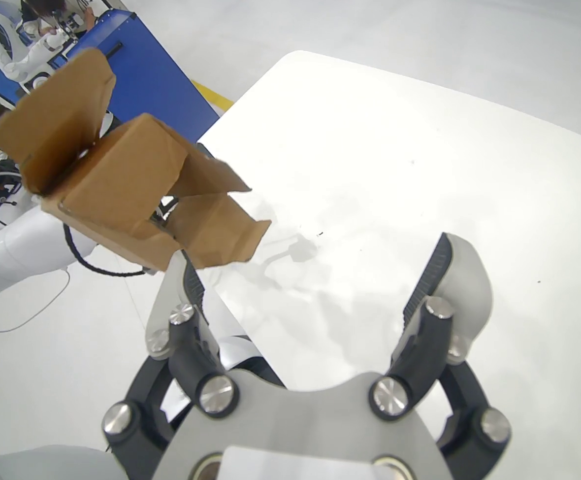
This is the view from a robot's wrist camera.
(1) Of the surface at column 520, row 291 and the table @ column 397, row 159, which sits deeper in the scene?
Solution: table @ column 397, row 159
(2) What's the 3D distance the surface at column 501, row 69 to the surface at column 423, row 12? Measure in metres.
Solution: 0.838
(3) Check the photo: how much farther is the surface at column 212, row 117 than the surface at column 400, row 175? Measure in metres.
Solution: 1.064
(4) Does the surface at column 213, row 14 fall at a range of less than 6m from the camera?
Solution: yes
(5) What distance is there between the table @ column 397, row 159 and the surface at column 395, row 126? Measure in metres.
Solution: 0.082
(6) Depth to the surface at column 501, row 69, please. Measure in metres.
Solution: 1.153
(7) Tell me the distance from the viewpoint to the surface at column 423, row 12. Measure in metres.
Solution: 1.534
